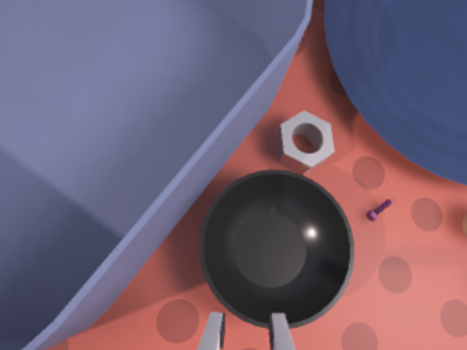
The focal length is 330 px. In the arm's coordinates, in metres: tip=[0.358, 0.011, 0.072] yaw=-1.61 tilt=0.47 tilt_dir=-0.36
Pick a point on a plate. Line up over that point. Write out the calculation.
Plate: pixel (463, 61)
Spot straight below the gripper: (236, 313)
Gap right in the picture ≈ 0.208 m
Gap up in the picture ≈ 0.219 m
Picture right, in the arm's axes = (cos(yaw), sin(yaw)) = (cos(-1.61), sin(-1.61)) = (-0.039, -0.999)
Picture up, in the arm's axes = (-sin(yaw), cos(yaw)) = (0.999, -0.039)
Move = gap right · picture right + gap up · picture up = 0.208 · (-0.039, -0.999) + 0.219 · (0.999, -0.039) = (0.211, -0.216) m
Goal = tip + move = (0.358, 0.011) + (0.211, -0.216) = (0.569, -0.205) m
Length of the move = √(0.211² + (-0.216)²) = 0.302 m
Lined up to begin with (within 0.02 m)? 0.302 ≥ 0.02, so no
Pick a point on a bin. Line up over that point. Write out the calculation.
Bin: pixel (65, 128)
Spot straight below the gripper: (236, 313)
Gap right in the picture ≈ -0.121 m
Gap up in the picture ≈ 0.122 m
Picture right, in the arm's axes = (cos(yaw), sin(yaw)) = (cos(-1.61), sin(-1.61)) = (-0.039, -0.999)
Picture up, in the arm's axes = (-sin(yaw), cos(yaw)) = (0.999, -0.039)
Move = gap right · picture right + gap up · picture up = -0.121 · (-0.039, -0.999) + 0.122 · (0.999, -0.039) = (0.127, 0.116) m
Goal = tip + move = (0.358, 0.011) + (0.127, 0.116) = (0.485, 0.127) m
Length of the move = √(0.127² + 0.116²) = 0.172 m
Lined up to begin with (within 0.02 m)? 0.172 ≥ 0.02, so no
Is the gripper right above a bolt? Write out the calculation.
Bolt: pixel (378, 210)
Spot straight below the gripper: (236, 313)
Gap right in the picture ≈ 0.111 m
Gap up in the picture ≈ 0.074 m
Picture right, in the arm's axes = (cos(yaw), sin(yaw)) = (cos(-1.61), sin(-1.61)) = (-0.039, -0.999)
Picture up, in the arm's axes = (-sin(yaw), cos(yaw)) = (0.999, -0.039)
Move = gap right · picture right + gap up · picture up = 0.111 · (-0.039, -0.999) + 0.074 · (0.999, -0.039) = (0.070, -0.114) m
Goal = tip + move = (0.358, 0.011) + (0.070, -0.114) = (0.428, -0.103) m
Length of the move = √(0.070² + (-0.114)²) = 0.134 m
Lined up (within 0.02 m)? 0.134 ≥ 0.02, so no
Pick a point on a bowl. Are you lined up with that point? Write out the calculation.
Bowl: pixel (276, 249)
Spot straight below the gripper: (236, 313)
Gap right in the picture ≈ 0.031 m
Gap up in the picture ≈ 0.042 m
Picture right, in the arm's axes = (cos(yaw), sin(yaw)) = (cos(-1.61), sin(-1.61)) = (-0.039, -0.999)
Picture up, in the arm's axes = (-sin(yaw), cos(yaw)) = (0.999, -0.039)
Move = gap right · picture right + gap up · picture up = 0.031 · (-0.039, -0.999) + 0.042 · (0.999, -0.039) = (0.041, -0.033) m
Goal = tip + move = (0.358, 0.011) + (0.041, -0.033) = (0.399, -0.022) m
Length of the move = √(0.041² + (-0.033)²) = 0.053 m
Lined up (within 0.02 m)? 0.053 ≥ 0.02, so no
